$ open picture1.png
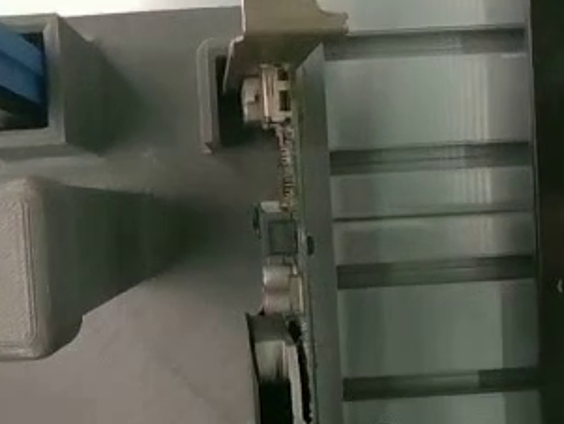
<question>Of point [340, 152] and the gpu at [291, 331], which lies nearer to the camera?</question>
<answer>The gpu at [291, 331]</answer>
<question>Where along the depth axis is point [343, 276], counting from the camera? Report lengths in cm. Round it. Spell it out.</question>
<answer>Twenty-six centimetres</answer>
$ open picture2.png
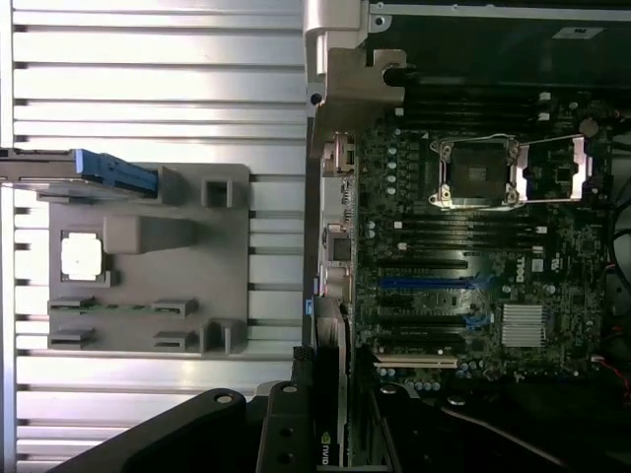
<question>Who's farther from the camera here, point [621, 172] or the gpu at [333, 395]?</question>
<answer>Point [621, 172]</answer>
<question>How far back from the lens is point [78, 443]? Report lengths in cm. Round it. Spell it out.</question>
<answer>Forty-four centimetres</answer>
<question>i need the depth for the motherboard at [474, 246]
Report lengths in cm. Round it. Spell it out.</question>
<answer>Forty-one centimetres</answer>
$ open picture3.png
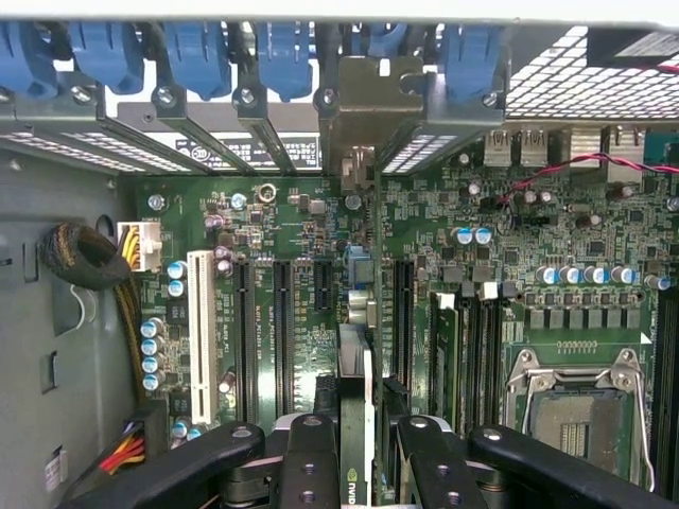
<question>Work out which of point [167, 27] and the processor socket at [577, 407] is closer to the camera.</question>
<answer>Point [167, 27]</answer>
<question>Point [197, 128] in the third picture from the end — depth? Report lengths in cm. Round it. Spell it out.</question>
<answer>Twenty-five centimetres</answer>
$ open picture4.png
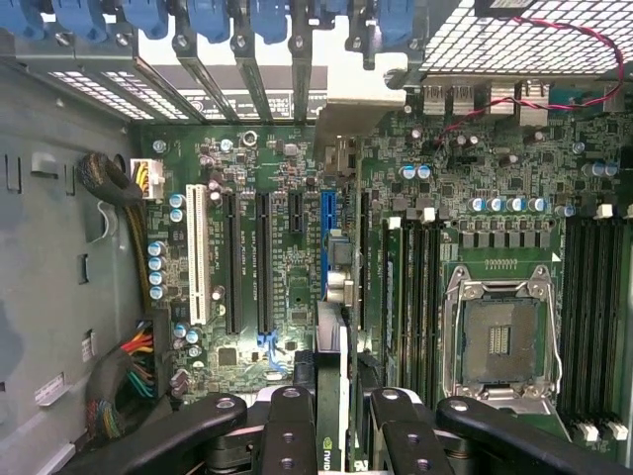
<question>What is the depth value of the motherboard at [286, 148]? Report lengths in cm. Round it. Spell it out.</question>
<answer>Twenty-five centimetres</answer>
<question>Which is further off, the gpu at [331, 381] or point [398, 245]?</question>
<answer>Point [398, 245]</answer>
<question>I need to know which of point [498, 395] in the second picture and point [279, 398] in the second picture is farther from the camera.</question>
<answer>Point [498, 395] in the second picture</answer>
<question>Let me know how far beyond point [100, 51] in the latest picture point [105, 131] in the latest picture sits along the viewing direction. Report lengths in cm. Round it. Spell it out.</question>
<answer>Seven centimetres</answer>
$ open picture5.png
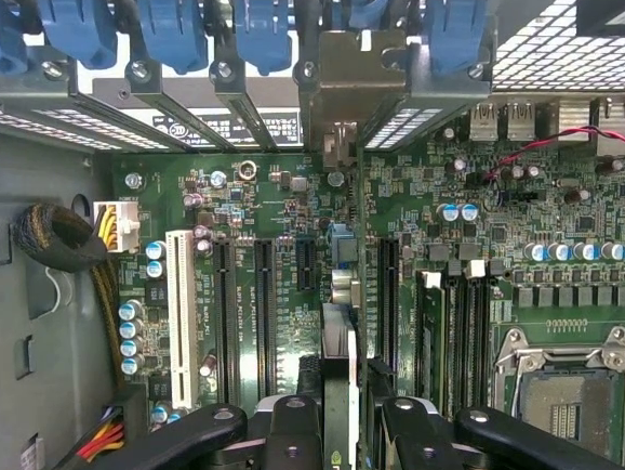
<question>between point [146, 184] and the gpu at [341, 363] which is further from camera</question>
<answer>Point [146, 184]</answer>
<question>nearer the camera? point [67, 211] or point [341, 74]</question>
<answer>Point [341, 74]</answer>
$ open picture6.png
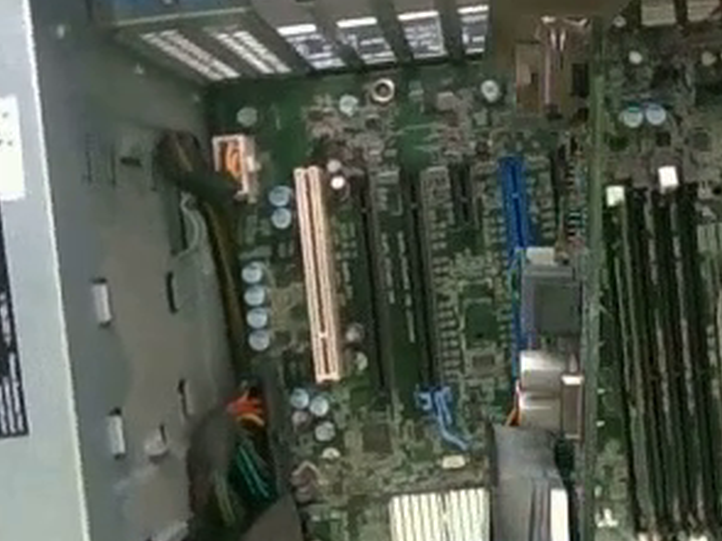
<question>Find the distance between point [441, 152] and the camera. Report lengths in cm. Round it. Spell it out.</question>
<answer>Forty centimetres</answer>
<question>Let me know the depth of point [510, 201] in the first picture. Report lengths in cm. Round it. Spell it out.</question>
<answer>Twenty-six centimetres</answer>
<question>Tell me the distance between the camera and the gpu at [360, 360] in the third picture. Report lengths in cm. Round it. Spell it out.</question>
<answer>Thirteen centimetres</answer>
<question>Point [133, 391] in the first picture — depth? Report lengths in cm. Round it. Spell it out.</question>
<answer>Twenty-five centimetres</answer>
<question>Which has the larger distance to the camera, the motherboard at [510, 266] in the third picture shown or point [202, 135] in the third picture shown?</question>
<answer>The motherboard at [510, 266] in the third picture shown</answer>
